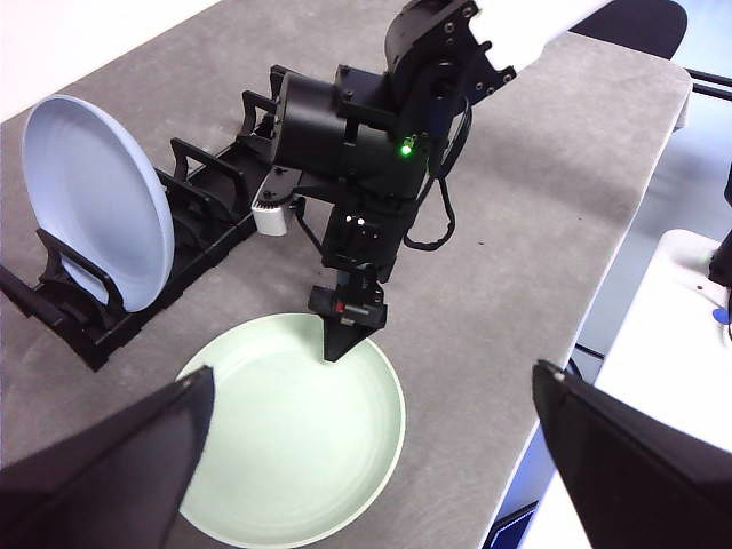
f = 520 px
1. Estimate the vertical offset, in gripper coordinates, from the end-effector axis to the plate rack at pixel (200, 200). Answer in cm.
Move the gripper 4.0 centimetres down.
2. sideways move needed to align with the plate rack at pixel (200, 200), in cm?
Probably 17.3 centimetres left.
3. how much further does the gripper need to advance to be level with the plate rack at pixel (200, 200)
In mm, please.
Roughly 404 millimetres.
